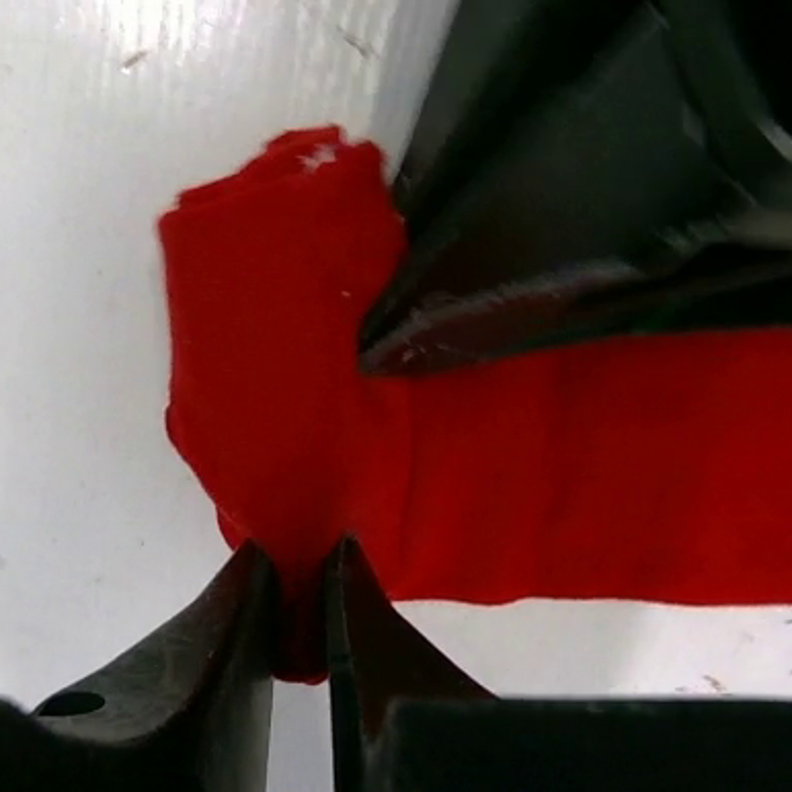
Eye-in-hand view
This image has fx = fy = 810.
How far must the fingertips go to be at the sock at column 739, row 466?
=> 8.7 cm
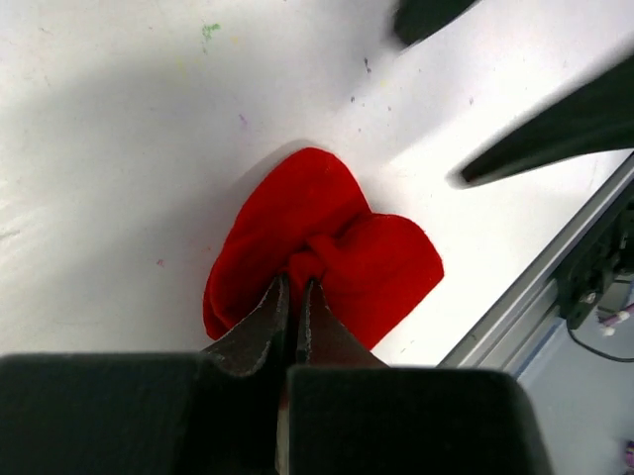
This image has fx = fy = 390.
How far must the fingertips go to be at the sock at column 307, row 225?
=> 2.4 cm
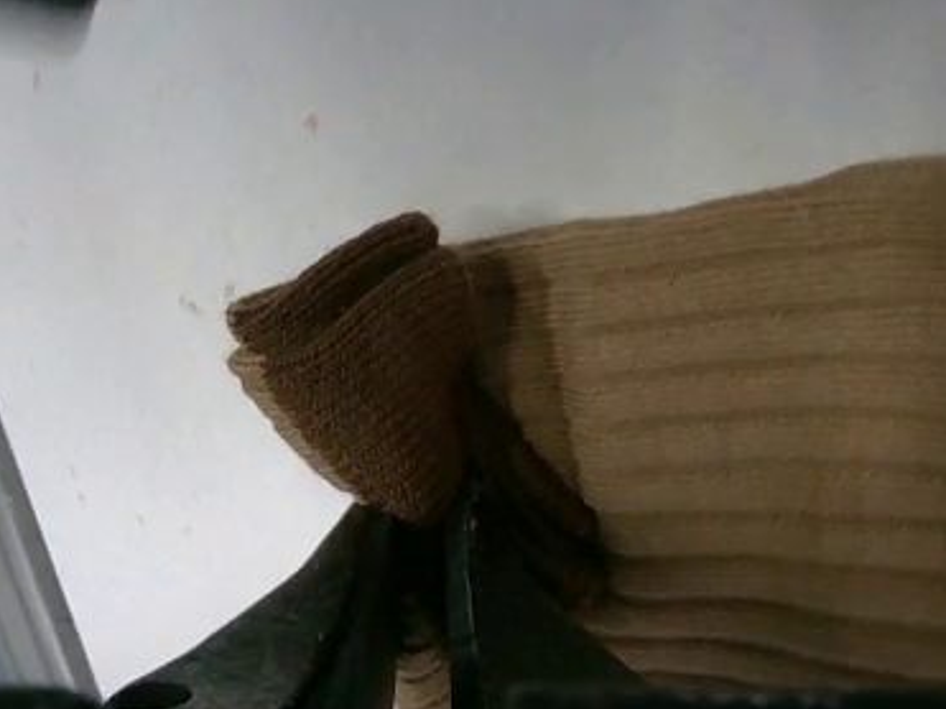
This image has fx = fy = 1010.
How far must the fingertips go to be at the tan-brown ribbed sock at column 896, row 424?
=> 6.8 cm
